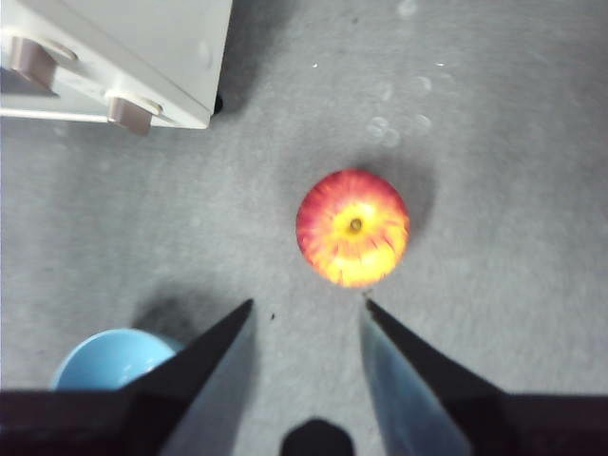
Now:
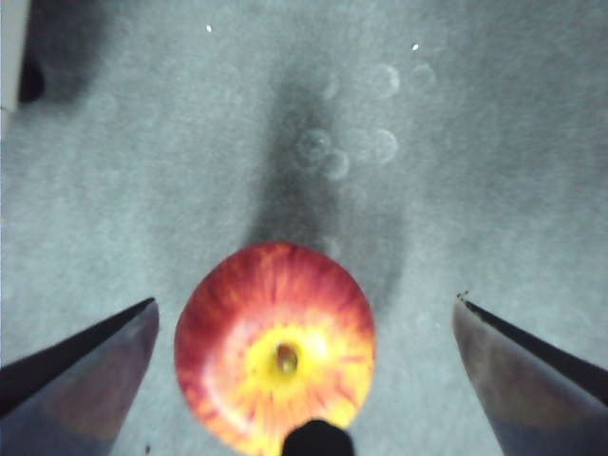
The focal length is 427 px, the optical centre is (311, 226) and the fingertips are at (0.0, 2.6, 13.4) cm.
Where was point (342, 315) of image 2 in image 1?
[386, 199]
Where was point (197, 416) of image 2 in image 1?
[307, 254]
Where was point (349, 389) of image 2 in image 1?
[389, 239]
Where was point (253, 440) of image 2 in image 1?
[337, 263]
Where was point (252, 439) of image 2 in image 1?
[336, 263]
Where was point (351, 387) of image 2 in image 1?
[391, 238]
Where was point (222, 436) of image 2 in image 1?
[320, 262]
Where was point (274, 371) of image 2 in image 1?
[348, 231]
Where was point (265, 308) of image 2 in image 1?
[344, 194]
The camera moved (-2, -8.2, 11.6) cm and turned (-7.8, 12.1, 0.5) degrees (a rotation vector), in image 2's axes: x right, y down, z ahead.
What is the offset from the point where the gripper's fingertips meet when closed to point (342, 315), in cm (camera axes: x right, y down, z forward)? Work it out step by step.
Match in image 1: (386, 199)
Lens distortion: small
Without the rotation = (386, 199) rotated by (7.8, -12.1, -0.5) degrees = (295, 140)
Shift in y = 140 - 315 = -175 px
Pixels from centre = 140 - 226 = -86 px
Depth = (focal length * move down - pixels from centre * move ahead) / shift = (427 * (-8.2) - (-86) * 11.6) / (-175) = (-3501.4 - (-997.6)) / (-175) = -2503.8 / (-175) = 14.3 cm
Right of the camera = (x - centre x) * depth / focal length = (342 - 311) * 14.3 / 427 = 1.0 cm
Down from the camera = (y - centre y) * depth / focal length = (315 - 226) * 14.3 / 427 = 3.0 cm
From the fingertips = (right, down, depth) - fingertips = (1.0, 3.0, 14.3) - (0.0, 2.6, 13.4) = (1.0, 0.4, 0.9) cm
Between the fingers? maybe
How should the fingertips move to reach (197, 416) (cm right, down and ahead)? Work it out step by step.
Match in image 1: (307, 254)
Lens distortion: small
Without the rotation = (307, 254) rotated by (7.8, -12.1, -0.5) degrees = (215, 196)
Shift in y = 196 - 416 = -220 px
Pixels from centre = 196 - 226 = -30 px
Depth = (focal length * move down - pixels from centre * move ahead) / shift = (427 * (-8.2) - (-30) * 11.6) / (-220) = (-3501.4 - (-348)) / (-220) = -3153.4 / (-220) = 14.3 cm
Right of the camera = (x - centre x) * depth / focal length = (197 - 311) * 14.3 / 427 = -3.8 cm
Down from the camera = (y - centre y) * depth / focal length = (416 - 226) * 14.3 / 427 = 6.4 cm
From the fingertips = (right, down, depth) - fingertips = (-3.8, 6.4, 14.3) - (0.0, 2.6, 13.4) = (-3.8, 3.8, 0.9) cm
Between the fingers? no
